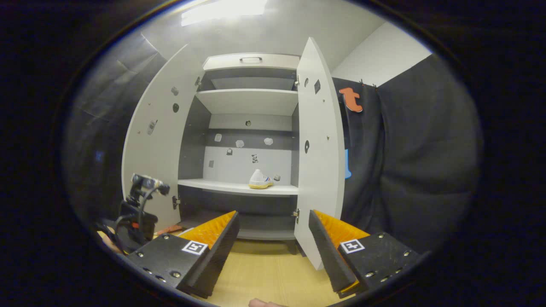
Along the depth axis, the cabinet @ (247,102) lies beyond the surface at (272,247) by 176 millimeters.
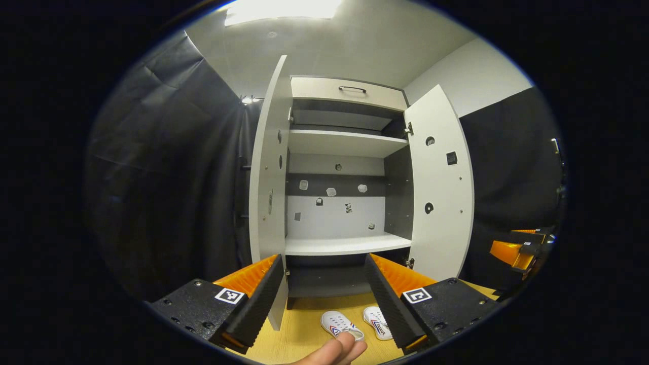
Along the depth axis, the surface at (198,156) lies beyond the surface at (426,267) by 226 millimeters.
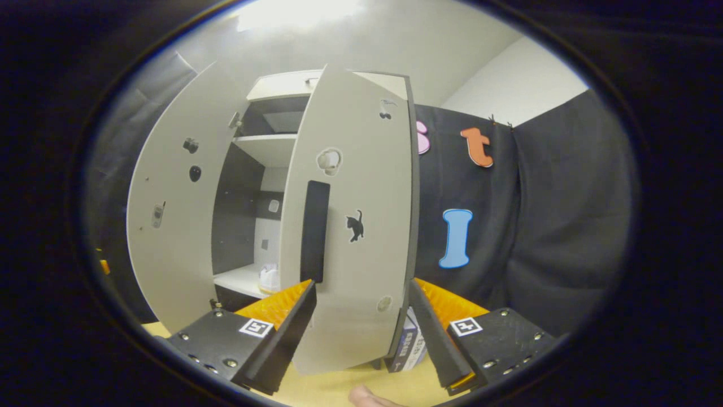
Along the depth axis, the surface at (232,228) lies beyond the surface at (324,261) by 202 millimeters.
